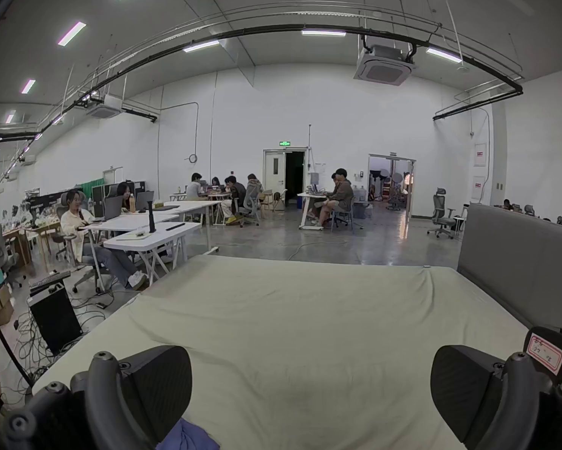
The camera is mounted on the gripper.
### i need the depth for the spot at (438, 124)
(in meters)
Approximately 5.80 metres

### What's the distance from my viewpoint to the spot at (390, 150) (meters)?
Approximately 6.40 metres

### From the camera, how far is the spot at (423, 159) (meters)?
Approximately 6.20 metres

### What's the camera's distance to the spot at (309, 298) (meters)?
Approximately 0.98 metres

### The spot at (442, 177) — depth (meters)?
Approximately 6.16 metres

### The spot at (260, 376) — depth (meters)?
Approximately 0.53 metres

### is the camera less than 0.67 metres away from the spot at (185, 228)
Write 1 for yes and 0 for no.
0

